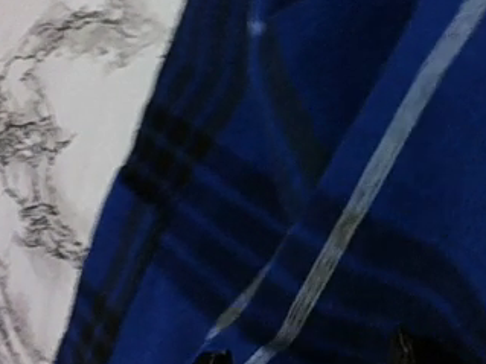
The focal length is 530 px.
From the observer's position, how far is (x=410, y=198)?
8.7 cm

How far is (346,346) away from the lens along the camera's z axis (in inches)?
4.03

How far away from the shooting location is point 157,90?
15.5 cm

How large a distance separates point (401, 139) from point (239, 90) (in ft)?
0.18

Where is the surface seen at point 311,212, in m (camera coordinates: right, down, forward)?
(0.014, 0.006, 0.106)

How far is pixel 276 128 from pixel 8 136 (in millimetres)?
195

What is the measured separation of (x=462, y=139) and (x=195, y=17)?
0.298ft

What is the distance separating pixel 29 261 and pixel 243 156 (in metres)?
0.15

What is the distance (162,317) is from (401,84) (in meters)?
0.09

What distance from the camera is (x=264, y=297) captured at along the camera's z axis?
0.12 m

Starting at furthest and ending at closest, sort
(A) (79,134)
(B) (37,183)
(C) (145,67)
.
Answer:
(B) (37,183), (A) (79,134), (C) (145,67)

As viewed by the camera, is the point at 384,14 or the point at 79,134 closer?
the point at 384,14

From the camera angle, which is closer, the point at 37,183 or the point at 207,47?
the point at 207,47

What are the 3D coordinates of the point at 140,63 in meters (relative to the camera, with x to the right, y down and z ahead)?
(-0.038, -0.042, 0.185)

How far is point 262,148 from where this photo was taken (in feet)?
0.41

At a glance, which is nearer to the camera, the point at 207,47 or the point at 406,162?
the point at 406,162

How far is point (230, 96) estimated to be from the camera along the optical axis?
135mm

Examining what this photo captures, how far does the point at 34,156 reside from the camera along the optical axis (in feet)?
0.78

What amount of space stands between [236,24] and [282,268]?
2.47 inches

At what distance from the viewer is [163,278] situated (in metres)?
0.14

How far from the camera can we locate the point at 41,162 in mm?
230

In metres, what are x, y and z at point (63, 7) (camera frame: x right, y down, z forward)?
(-0.089, -0.082, 0.234)

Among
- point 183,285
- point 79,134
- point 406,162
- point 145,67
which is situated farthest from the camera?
point 79,134
